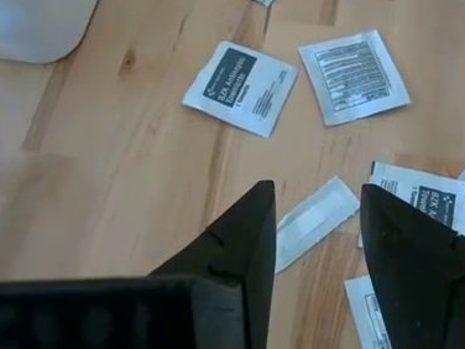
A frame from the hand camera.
Operator: In this image, is the pale narrow packet less than 21 cm from the tips of the fingers? Answer yes or no.
Robot: yes
